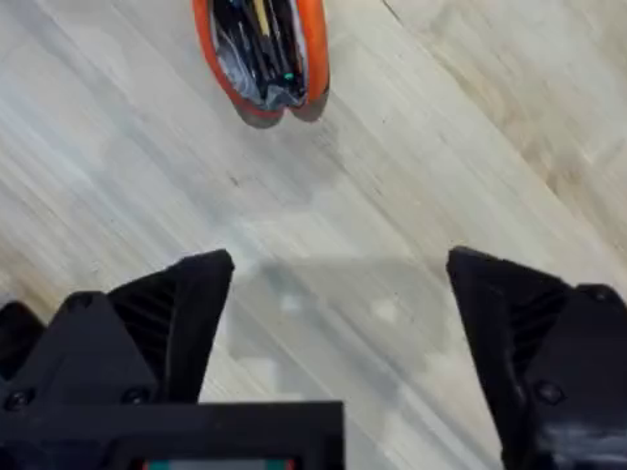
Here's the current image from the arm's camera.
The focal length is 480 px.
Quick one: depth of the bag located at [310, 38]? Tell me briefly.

Close to 33.5cm.

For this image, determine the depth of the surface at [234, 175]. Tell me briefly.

It's about 42.1cm away.

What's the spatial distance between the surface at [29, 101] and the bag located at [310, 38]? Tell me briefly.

It's about 24.7cm.

